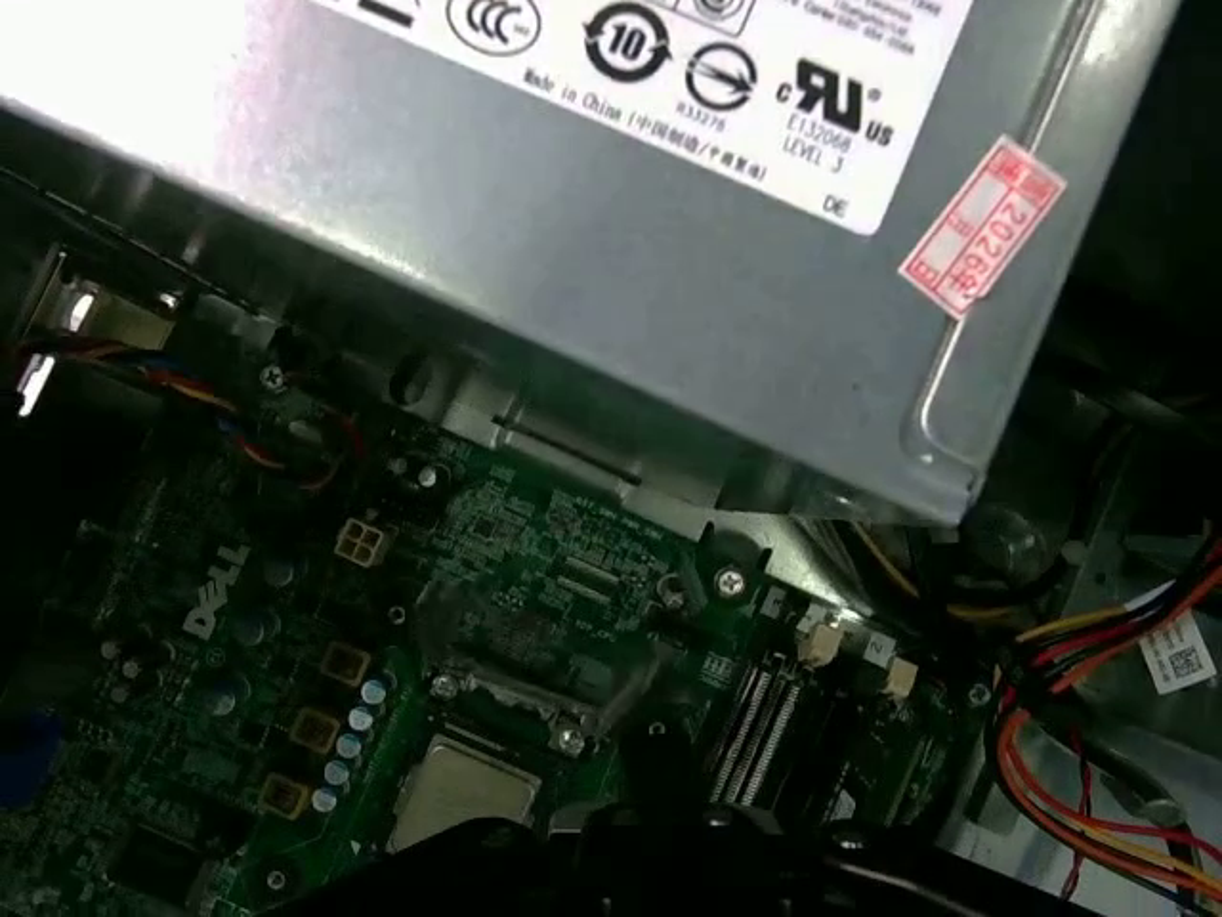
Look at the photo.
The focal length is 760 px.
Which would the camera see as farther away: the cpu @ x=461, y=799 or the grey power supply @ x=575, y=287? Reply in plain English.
Seen from the camera, of the cpu @ x=461, y=799 and the grey power supply @ x=575, y=287 the further one is the cpu.
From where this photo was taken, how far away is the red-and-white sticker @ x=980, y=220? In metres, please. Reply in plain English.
The red-and-white sticker @ x=980, y=220 has a depth from the camera of 0.063 metres.
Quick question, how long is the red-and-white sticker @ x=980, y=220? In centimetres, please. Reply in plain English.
The longest visible dimension of the red-and-white sticker @ x=980, y=220 is 1.5 centimetres.
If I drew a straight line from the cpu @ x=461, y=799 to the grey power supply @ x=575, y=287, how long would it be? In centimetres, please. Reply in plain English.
The distance from the cpu @ x=461, y=799 to the grey power supply @ x=575, y=287 is 16.8 centimetres.
